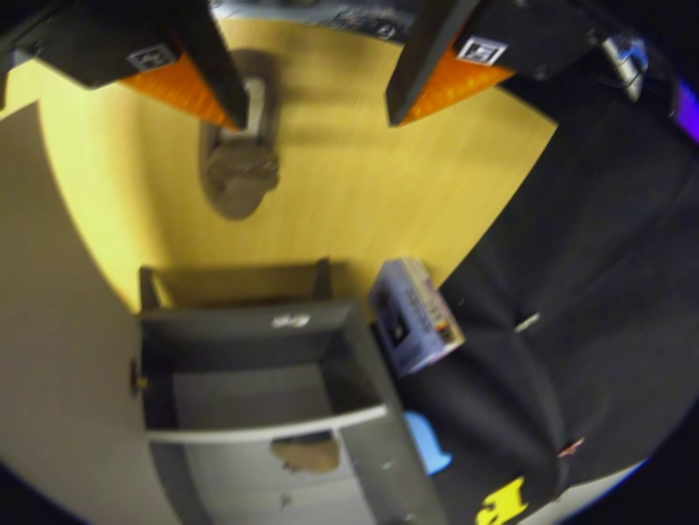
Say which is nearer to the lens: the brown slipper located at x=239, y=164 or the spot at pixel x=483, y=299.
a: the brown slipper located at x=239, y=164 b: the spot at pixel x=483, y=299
a
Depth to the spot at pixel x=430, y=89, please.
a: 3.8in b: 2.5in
a
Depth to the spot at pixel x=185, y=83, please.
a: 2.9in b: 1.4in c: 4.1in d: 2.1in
a
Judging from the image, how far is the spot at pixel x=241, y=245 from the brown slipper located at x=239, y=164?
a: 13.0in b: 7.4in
b
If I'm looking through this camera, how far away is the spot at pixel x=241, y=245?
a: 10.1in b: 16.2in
b
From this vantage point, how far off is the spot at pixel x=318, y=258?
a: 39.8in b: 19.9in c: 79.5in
b
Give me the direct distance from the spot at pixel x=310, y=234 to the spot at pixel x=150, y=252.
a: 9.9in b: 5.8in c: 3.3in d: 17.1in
a
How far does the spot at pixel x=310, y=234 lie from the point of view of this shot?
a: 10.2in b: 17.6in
b
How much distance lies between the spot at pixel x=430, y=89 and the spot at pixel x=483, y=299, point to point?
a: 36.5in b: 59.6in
a
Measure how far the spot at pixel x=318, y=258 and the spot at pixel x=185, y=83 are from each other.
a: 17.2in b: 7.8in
a
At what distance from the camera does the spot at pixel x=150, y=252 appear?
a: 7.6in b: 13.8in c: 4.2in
b
